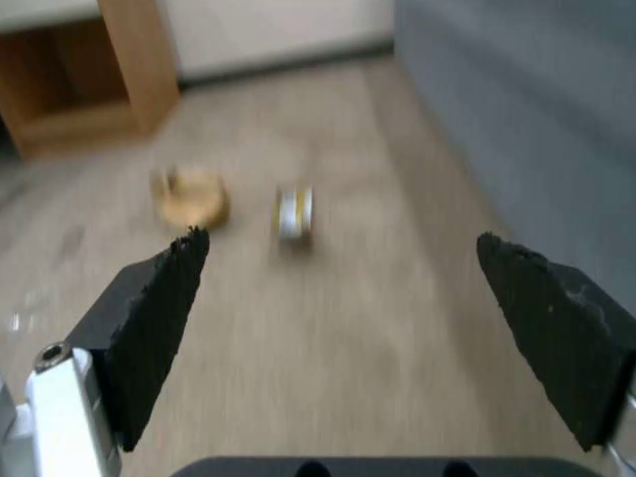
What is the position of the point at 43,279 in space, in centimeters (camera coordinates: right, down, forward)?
(-50.4, 5.7, 60.2)

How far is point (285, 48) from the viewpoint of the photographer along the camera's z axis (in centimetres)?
127.4

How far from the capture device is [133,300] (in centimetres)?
7.9

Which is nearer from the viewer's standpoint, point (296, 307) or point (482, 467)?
point (482, 467)

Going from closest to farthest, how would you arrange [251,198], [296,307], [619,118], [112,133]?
[619,118] < [296,307] < [251,198] < [112,133]

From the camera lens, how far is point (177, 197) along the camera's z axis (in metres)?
0.651

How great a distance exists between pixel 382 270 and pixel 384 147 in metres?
0.335

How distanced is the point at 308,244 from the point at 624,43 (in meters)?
0.422

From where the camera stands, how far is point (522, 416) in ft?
1.108

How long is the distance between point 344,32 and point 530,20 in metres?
1.002

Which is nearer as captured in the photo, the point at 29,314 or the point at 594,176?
the point at 594,176

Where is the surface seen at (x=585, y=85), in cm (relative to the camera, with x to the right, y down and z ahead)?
(22.6, -9.7, 28.0)

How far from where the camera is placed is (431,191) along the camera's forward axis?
627 mm

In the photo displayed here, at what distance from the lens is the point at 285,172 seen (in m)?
0.754

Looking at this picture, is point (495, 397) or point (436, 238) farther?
point (436, 238)

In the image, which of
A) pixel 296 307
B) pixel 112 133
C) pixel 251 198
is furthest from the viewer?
pixel 112 133

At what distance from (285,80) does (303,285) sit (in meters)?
0.880

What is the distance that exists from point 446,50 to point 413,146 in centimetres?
17.1

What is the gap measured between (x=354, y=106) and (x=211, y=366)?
0.725 metres

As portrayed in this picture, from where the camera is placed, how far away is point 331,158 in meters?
0.770

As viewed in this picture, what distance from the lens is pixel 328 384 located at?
39.0 cm

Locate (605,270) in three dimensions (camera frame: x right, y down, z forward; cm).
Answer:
(24.9, 2.1, 28.6)

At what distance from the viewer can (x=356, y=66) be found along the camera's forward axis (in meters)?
1.237
